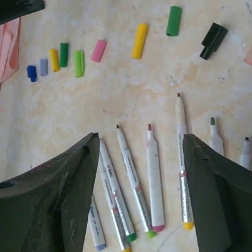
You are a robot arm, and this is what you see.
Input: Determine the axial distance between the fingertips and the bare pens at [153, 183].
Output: Roughly 0.9 inches ahead of the tips.
